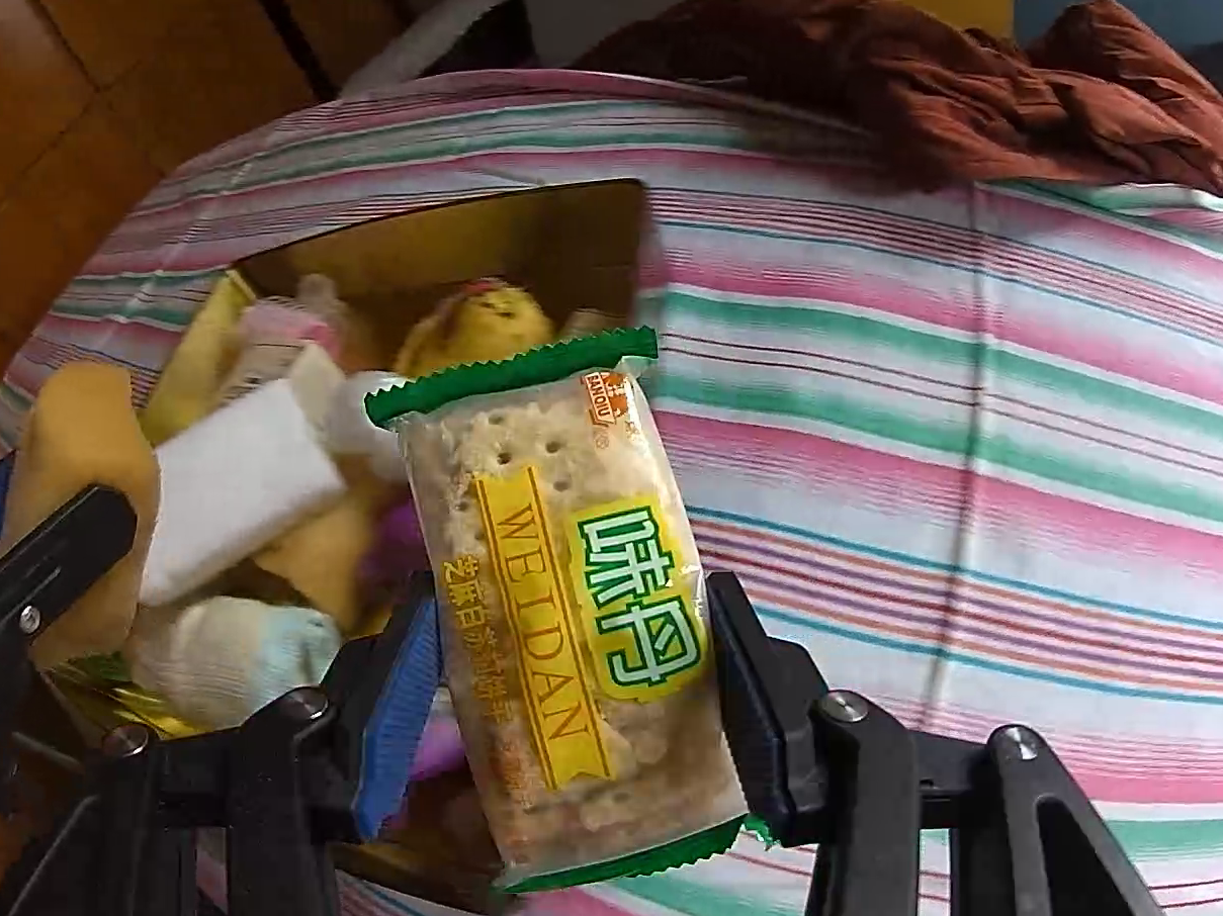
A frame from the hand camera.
From where this photo was taken, how far away is the cracker packet?
=> 11.3 cm
What distance separates the yellow plush toy at pixel (487,322) from the camera?
=> 24.0 cm
Find the true width of the cracker packet.
=> 4.6 cm
how far is it the yellow plush toy at pixel (487,322) to the brown garment at pixel (992,116)
=> 29.0 cm
